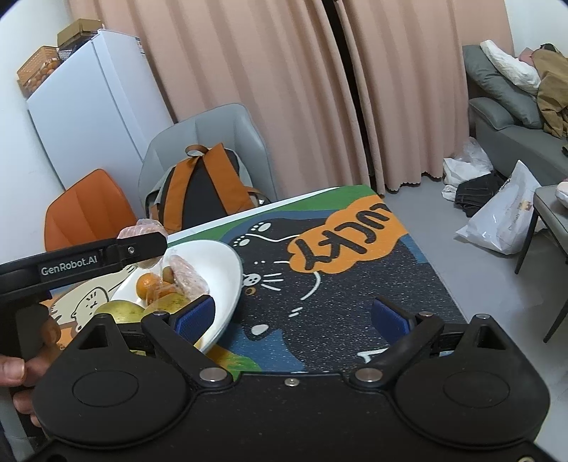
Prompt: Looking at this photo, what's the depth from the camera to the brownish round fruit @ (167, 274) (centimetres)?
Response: 30.1

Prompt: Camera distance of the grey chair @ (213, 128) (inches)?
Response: 29.6

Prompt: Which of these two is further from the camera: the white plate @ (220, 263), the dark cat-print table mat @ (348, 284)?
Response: white plate

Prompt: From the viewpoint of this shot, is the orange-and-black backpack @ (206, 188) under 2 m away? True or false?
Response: True.

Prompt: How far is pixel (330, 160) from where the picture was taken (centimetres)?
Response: 154.4

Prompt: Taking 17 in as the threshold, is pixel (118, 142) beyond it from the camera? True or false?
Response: True.

